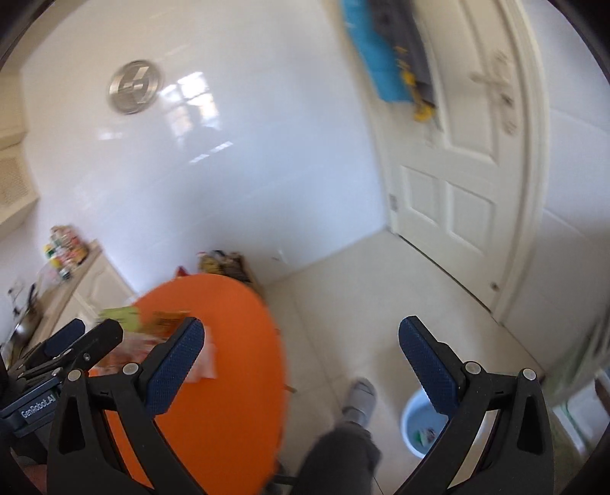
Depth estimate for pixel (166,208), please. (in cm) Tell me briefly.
The camera's distance to pixel (166,208) comes out to 113.0 cm.
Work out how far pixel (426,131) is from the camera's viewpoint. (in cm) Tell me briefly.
Measured from the camera, pixel (426,131) is 80.8 cm away.
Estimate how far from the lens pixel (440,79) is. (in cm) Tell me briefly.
The z-distance from the camera to pixel (440,79) is 56.4 cm.
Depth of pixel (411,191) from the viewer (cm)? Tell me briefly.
Measured from the camera, pixel (411,191) is 115.2 cm away.
